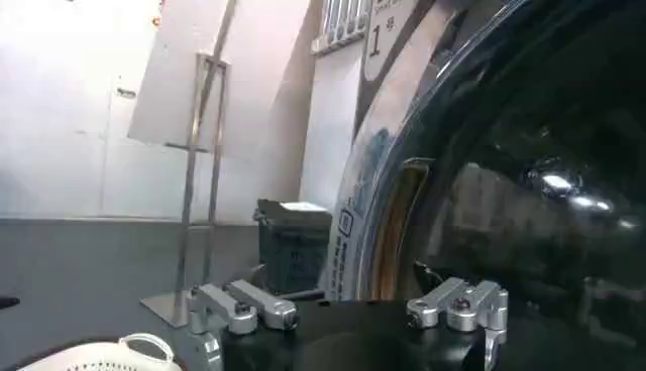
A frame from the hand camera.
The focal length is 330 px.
Between point <283, 165> and point <309, 201>, the one closer to the camera is point <309, 201>.
The camera is separated from point <150, 327> by 1.17 metres.
Looking at point <229, 147> and point <346, 287>, what sits nearer the lens is point <346, 287>.
The distance from the camera to point <291, 38> is 1.53 metres.
